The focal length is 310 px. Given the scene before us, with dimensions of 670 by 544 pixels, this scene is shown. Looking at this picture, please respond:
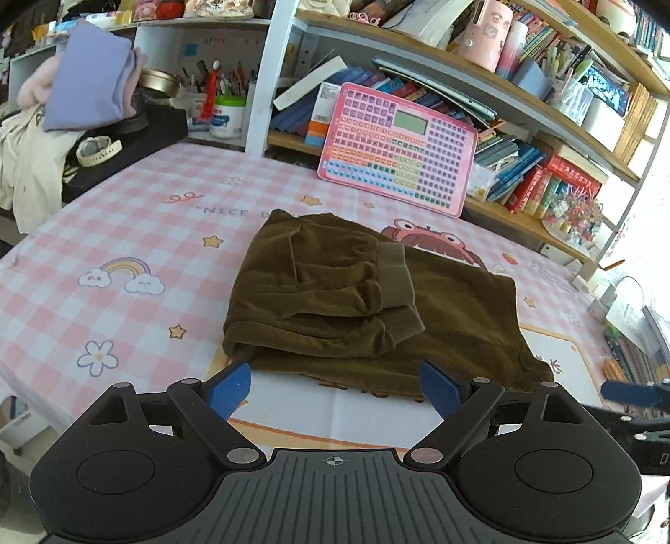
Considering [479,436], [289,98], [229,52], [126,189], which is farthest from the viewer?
[229,52]

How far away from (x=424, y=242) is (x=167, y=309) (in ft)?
1.269

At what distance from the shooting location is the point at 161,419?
0.080m

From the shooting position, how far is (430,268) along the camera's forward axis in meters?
0.393

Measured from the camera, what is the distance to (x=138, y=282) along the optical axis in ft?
0.873

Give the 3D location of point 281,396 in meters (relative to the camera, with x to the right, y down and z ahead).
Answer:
(-0.042, 0.083, 0.224)

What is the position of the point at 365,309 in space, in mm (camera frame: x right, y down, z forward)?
(25, 20, 263)

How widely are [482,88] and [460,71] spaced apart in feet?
0.208

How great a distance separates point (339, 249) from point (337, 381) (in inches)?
5.12

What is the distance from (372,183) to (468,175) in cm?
21.3

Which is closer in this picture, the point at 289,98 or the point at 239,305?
the point at 239,305

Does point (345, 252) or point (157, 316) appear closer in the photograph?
point (157, 316)

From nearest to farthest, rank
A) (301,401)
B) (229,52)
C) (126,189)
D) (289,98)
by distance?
(301,401)
(126,189)
(289,98)
(229,52)

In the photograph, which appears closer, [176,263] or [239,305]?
[239,305]

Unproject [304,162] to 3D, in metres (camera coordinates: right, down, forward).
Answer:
(-0.069, -0.263, 0.626)

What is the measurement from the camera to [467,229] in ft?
1.944

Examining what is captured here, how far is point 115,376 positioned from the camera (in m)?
0.190

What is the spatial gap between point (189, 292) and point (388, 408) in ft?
0.691

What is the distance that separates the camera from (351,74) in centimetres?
55.4

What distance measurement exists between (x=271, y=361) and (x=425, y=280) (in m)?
0.220

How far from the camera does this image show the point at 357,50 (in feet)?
2.101

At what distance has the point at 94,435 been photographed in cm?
5.4

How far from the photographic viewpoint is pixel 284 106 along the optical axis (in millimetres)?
519
